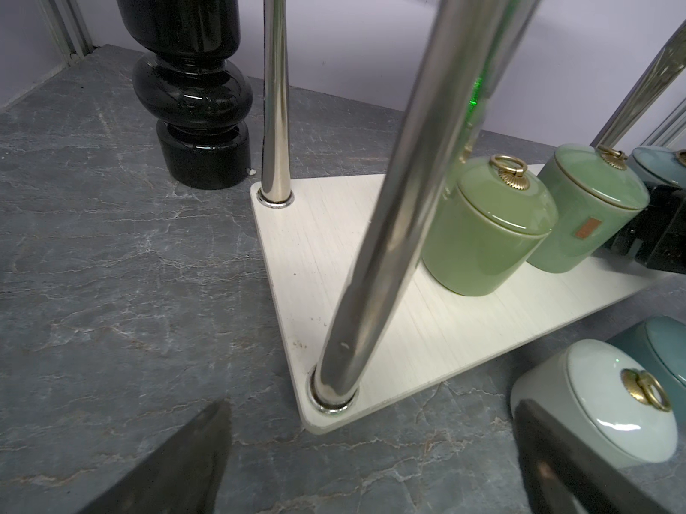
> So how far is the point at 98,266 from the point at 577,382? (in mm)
376mm
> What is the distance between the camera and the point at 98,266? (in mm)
262mm
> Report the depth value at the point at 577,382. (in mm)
180mm
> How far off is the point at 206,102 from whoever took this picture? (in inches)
10.7in
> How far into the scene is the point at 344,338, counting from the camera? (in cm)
10.5cm
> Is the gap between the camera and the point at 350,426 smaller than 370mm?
yes
